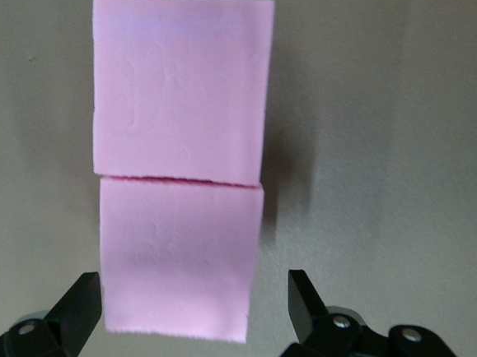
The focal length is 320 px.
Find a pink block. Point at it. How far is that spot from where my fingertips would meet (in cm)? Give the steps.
Where the fingertips would meet: at (194, 276), depth ≈ 16.4 cm
Pink block: at (181, 62), depth ≈ 10.8 cm
Forward = object depth - fingertip depth = 10.8 - 16.4 = -5.6 cm
Right of the fingertips ≈ -0.1 cm
Down from the fingertips ≈ -9.3 cm
Total distance = √(forward² + right² + down²) = √((-5.6)² + (-0.1)² + (-9.3)²) = 10.9 cm
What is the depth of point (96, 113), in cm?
11.0
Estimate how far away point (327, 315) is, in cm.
11.0
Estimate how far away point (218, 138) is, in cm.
11.1
